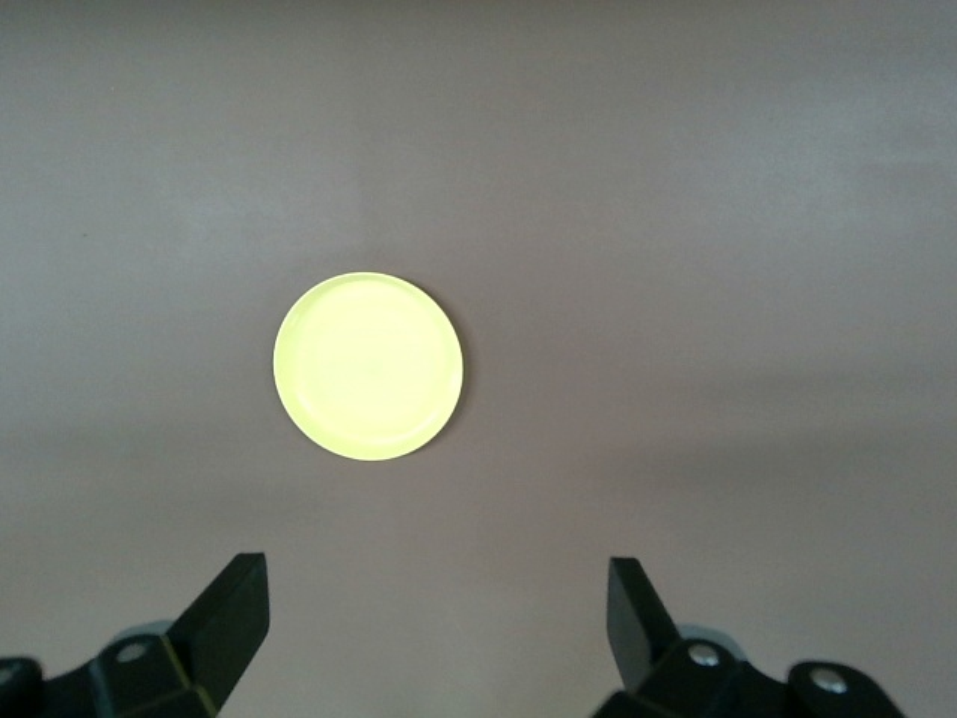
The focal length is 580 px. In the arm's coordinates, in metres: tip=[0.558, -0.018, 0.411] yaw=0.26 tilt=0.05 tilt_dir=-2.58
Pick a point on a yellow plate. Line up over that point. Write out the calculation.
Yellow plate: at (367, 365)
Going straight down, the gripper lands at: (488, 367)
Error right in the image ≈ -0.119 m
Error up in the image ≈ 0.003 m
Image right, in the arm's axes = (cos(yaw), sin(yaw)) = (cos(0.26), sin(0.26)) = (0.966, 0.257)
Image up, in the arm's axes = (-sin(yaw), cos(yaw)) = (-0.257, 0.966)
Move = error right × image right + error up × image up = -0.119 × (0.966, 0.257) + 0.003 × (-0.257, 0.966) = (-0.116, -0.028) m
New position = tip + move = (0.558, -0.018) + (-0.116, -0.028) = (0.442, -0.046) m
Length of the move = √((-0.116)² + (-0.028)²) = 0.119 m
Lined up to begin with (within 0.02 m)? 0.119 ≥ 0.02, so no
